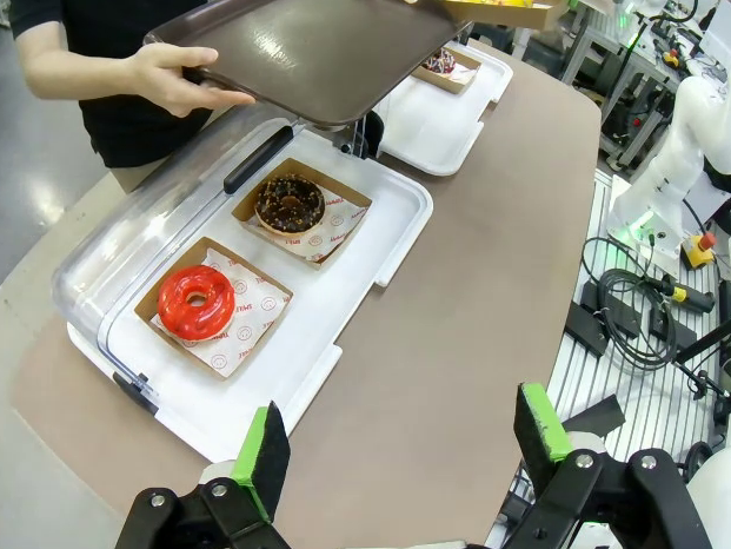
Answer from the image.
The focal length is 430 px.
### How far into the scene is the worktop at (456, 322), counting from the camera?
21.0 in

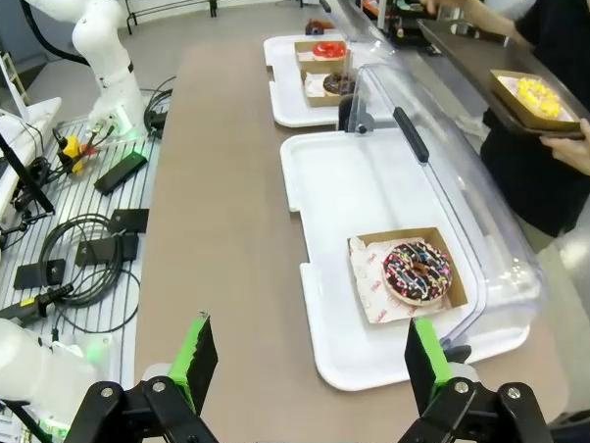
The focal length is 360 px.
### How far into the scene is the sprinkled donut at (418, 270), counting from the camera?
18.0 in

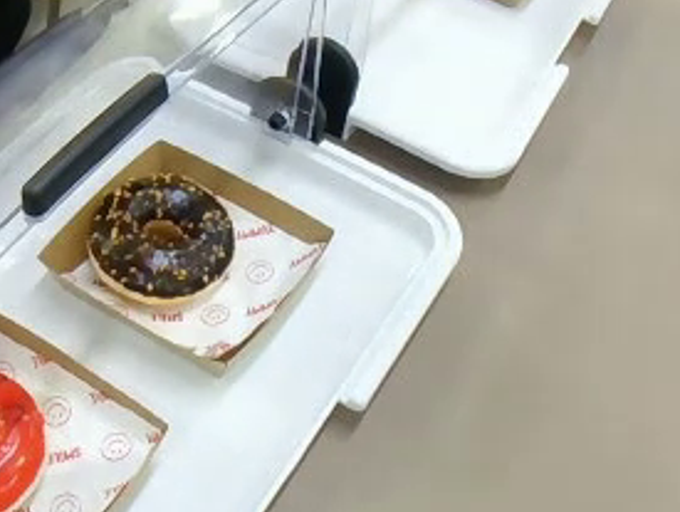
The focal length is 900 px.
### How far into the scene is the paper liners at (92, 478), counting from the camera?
18.6 in

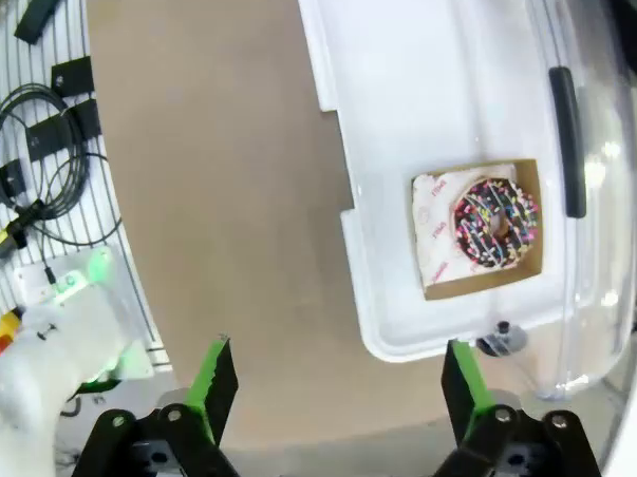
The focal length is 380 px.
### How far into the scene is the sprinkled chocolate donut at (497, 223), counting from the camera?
14.0 in

